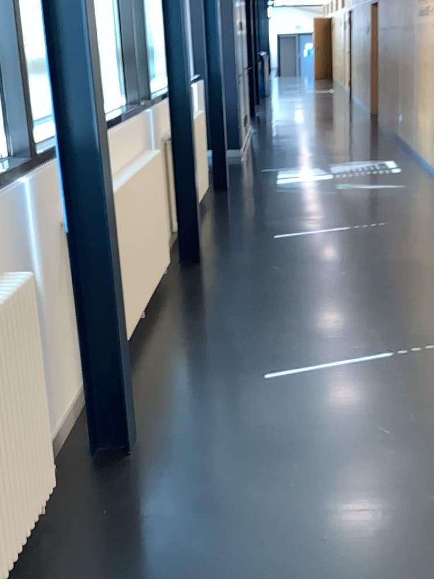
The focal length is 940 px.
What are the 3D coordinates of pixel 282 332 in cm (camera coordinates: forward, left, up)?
(494, -34, -23)

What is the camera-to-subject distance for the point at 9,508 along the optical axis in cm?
267

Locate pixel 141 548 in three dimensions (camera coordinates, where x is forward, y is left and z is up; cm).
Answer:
(293, 24, -81)

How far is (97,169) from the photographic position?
137 inches

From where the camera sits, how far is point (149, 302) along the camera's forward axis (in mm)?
5001

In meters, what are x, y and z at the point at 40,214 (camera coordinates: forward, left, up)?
(3.52, 0.64, 0.27)

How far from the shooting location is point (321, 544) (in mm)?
2897

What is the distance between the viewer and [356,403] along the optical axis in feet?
13.1

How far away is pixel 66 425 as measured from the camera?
3.55 meters

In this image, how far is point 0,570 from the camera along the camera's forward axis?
8.57 ft

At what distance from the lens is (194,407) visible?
13.3ft

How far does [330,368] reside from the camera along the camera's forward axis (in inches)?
174
